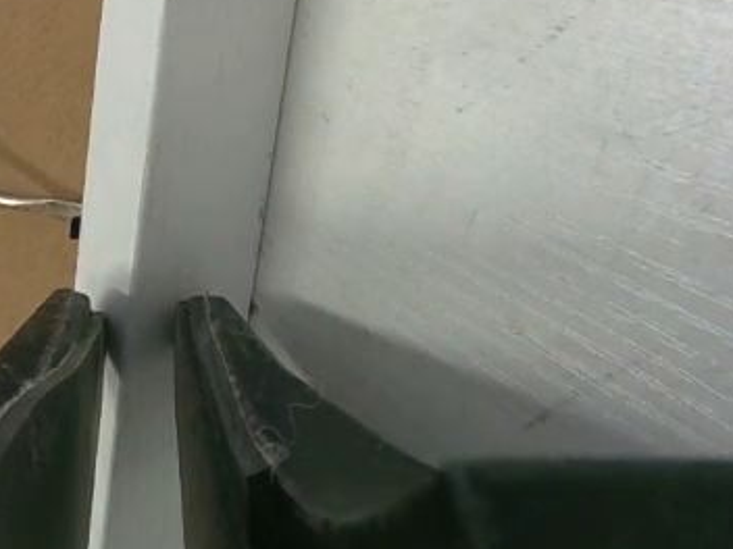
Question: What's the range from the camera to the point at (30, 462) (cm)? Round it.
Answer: 8 centimeters

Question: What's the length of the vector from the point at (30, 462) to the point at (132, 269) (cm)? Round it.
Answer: 7 centimeters

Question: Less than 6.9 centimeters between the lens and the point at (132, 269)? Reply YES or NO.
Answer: NO

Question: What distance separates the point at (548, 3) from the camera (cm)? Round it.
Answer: 11 centimeters

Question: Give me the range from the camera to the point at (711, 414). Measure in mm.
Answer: 108 millimeters

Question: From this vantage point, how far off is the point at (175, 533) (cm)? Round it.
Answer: 16 centimeters

